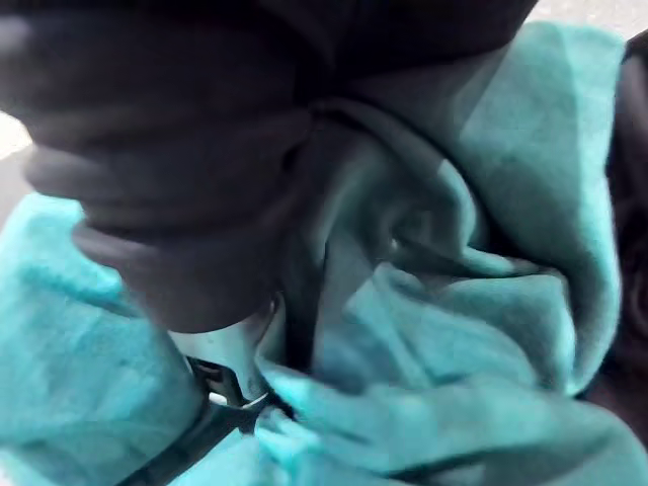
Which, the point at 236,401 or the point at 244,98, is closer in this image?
the point at 244,98

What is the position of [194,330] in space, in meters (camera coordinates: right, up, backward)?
(-0.029, -0.018, -0.073)

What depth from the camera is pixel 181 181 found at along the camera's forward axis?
6.1 centimetres

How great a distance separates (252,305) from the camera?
0.073m

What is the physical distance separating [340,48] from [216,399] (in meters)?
0.099

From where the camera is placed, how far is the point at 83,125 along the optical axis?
0.055 metres

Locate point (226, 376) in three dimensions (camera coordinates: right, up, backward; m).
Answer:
(-0.023, -0.032, -0.079)

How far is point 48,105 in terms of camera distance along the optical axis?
7.5cm

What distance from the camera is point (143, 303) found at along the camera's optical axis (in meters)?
0.068

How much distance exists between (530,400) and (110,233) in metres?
0.094

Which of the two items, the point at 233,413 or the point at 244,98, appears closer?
the point at 244,98

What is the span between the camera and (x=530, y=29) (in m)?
0.075

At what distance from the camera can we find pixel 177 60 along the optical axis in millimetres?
73

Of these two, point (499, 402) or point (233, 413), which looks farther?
point (233, 413)

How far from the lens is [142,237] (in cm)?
5.9

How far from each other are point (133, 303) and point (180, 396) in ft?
0.098

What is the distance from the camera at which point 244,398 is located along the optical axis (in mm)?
84

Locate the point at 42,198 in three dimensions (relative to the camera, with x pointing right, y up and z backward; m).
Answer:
(-0.080, 0.016, -0.088)

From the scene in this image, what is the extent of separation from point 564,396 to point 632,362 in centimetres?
5.5

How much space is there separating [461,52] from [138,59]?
0.077m

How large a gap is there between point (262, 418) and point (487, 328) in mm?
59
